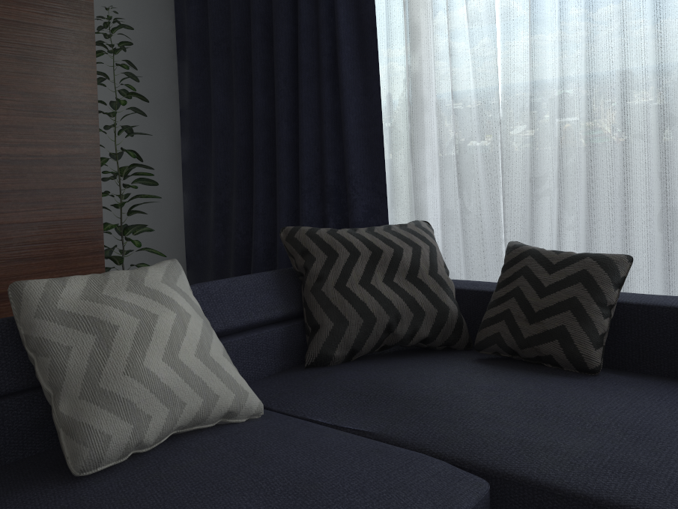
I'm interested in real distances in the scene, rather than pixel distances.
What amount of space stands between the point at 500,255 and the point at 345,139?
969mm

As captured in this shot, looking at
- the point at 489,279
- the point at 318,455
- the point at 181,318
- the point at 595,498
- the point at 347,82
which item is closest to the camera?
the point at 595,498

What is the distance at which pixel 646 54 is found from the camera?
2.49 m

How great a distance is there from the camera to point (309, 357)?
2.09 m

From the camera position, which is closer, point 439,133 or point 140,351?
point 140,351

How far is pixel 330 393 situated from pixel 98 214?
1.40 meters

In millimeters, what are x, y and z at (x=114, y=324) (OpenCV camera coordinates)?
(-498, 154, 1489)

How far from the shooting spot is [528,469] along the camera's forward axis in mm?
1359

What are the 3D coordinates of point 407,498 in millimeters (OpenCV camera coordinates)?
(125, 445, 1265)

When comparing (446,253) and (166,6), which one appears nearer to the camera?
(446,253)

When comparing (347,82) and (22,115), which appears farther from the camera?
(347,82)

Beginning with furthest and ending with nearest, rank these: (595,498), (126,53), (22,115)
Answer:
(126,53) → (22,115) → (595,498)

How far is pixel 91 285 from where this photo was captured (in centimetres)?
156

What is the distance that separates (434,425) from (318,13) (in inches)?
96.5

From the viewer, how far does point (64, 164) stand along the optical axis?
2.57 m

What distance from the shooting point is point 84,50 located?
8.53 ft

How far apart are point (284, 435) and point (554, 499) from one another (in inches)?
23.1

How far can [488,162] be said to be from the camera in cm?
292

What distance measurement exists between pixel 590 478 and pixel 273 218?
2707 mm

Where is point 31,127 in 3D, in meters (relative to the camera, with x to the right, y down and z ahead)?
(-1.17, -0.48, 2.46)

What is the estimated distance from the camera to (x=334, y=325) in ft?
6.87

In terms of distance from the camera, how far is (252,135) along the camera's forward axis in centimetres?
384

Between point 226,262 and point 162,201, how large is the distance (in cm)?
58
